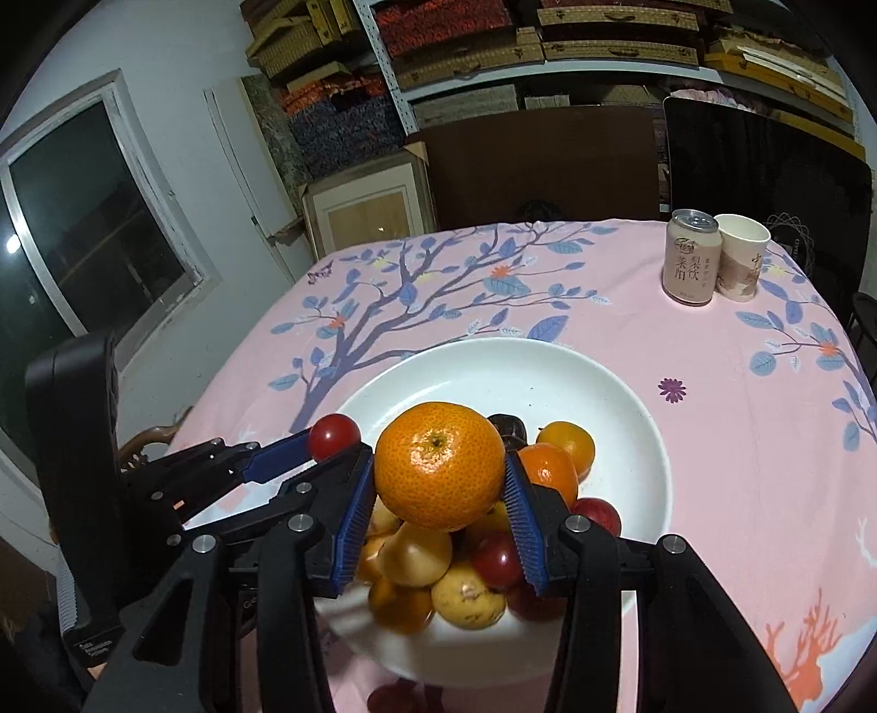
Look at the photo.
> Would you mind estimating how wide the big orange near (439, 472) is in centimeters? Just the number.
4.4
> Which is further off, the big orange near (439, 472) or the can near (689, 258)?
can
